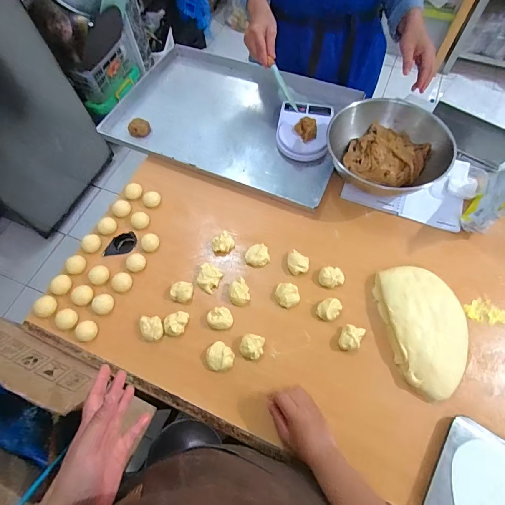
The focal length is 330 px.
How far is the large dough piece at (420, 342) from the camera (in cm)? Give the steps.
Edge pixels: (406, 265), (449, 398)
Actual size ≈ 25.5 cm
Size in the image = √((449 - 406)² + (398 - 265)²) = 140 px
Distance = focal length · actual size / size in the image = 330 · 25.5 / 140 = 60.1 cm
